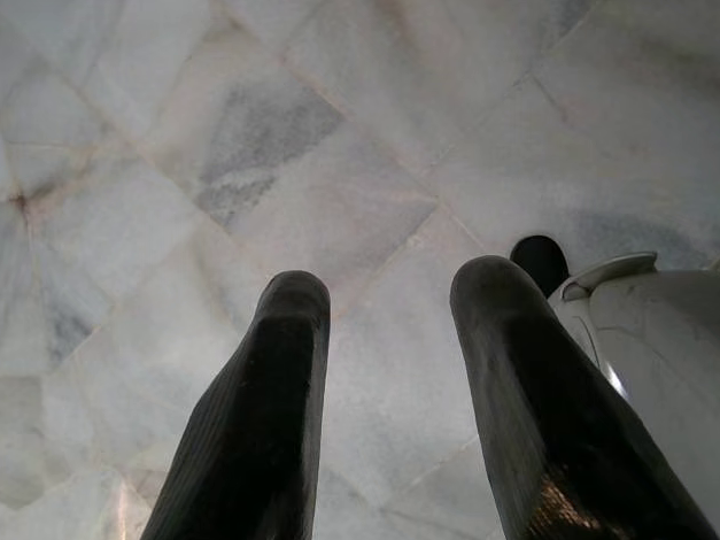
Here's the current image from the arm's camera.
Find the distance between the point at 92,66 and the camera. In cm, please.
About 72.7 cm.
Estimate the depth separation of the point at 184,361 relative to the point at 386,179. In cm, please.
About 9.8 cm.
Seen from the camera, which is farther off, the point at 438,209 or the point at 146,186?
The point at 146,186.
